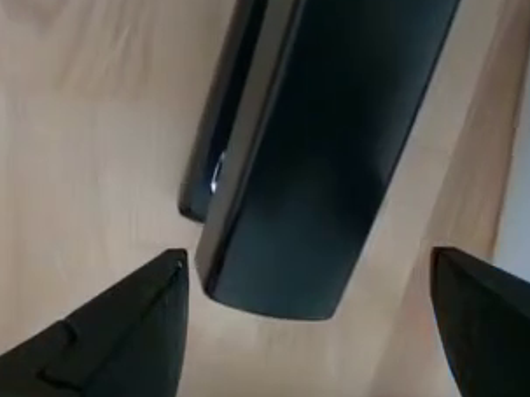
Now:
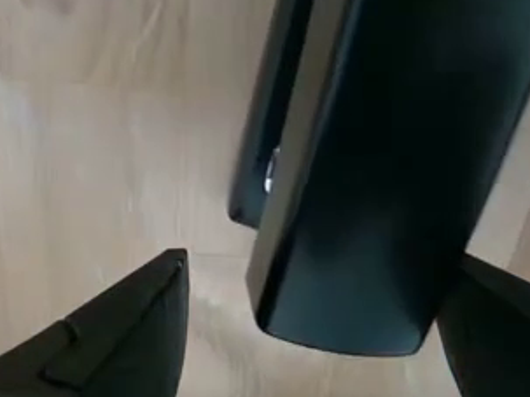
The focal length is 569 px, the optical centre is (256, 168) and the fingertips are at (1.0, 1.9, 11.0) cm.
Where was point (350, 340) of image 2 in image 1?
[279, 301]
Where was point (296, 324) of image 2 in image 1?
[238, 288]
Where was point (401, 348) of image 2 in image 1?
[319, 313]
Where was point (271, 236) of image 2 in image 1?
[220, 218]
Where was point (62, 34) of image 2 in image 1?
[40, 47]
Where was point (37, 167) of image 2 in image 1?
[9, 162]
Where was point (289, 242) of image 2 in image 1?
[235, 220]
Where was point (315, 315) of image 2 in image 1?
[255, 280]
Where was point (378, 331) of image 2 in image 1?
[303, 296]
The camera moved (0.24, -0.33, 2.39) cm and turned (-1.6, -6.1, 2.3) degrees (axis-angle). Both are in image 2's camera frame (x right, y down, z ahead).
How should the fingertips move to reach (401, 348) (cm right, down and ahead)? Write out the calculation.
Match in image 1: (319, 313)
Lens distortion: small
Without the rotation = (319, 313) rotated by (1.6, 6.1, -2.3) degrees = (386, 295)
Disparity in y = 295 − 348 = -53 px
Pixels from centre = 295 − 168 = 127 px
Depth = (focal length × move down − pixels from centre × move ahead) / disparity = (569 × (-0.33) − 127 × 2.39) / (-53) = (-187.77 − 303.53) / (-53) = -491.3 / (-53) = 9.3 cm
Right of the camera = (x − centre x) × depth / focal length = (401 − 256) × 9.3 / 569 = 2.4 cm
Down from the camera = (y − centre y) × depth / focal length = (348 − 168) × 9.3 / 569 = 2.9 cm
From the fingertips = (right, down, depth) − fingertips = (2.4, 2.9, 9.3) − (1.0, 1.9, 11.0) = (1.4, 1.0, -1.7) cm
Is that point where the fingertips would close? yes
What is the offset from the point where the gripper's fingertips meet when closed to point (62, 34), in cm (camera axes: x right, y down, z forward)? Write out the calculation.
Match in image 1: (40, 47)
Lens distortion: small
Without the rotation = (40, 47) rotated by (1.6, 6.1, -2.3) degrees = (101, 42)
Disparity in x = 101 − 62 = 39 px
Pixels from centre = 101 − 256 = -155 px
Depth = (focal length × move right − pixels from centre × move ahead) / disparity = (569 × 0.24 − (-155) × 2.39) / 39 = (136.56 − (-370.45)) / 39 = 507.01 / 39 = 13.0 cm
Right of the camera = (x − centre x) × depth / focal length = (62 − 256) × 13.0 / 569 = -4.4 cm
Down from the camera = (y − centre y) × depth / focal length = (34 − 168) × 13.0 / 569 = -3.1 cm
From the fingertips = (right, down, depth) − fingertips = (-4.4, -3.1, 13.0) − (1.0, 1.9, 11.0) = (-5.4, -5.0, 2.0) cm
Is that point where the fingertips would close? no
